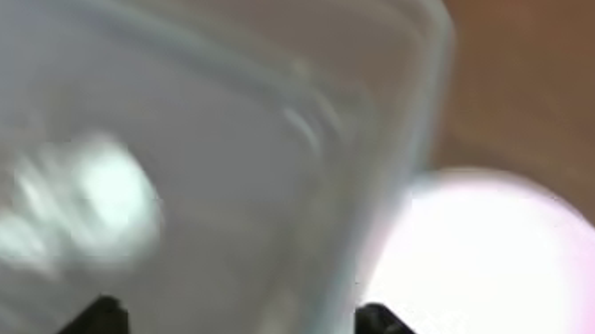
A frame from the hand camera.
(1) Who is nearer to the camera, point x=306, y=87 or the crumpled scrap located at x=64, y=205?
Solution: crumpled scrap located at x=64, y=205
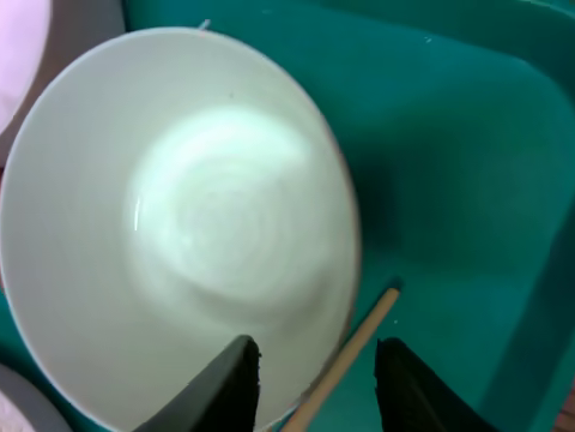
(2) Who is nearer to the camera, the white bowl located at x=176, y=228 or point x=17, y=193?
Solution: point x=17, y=193
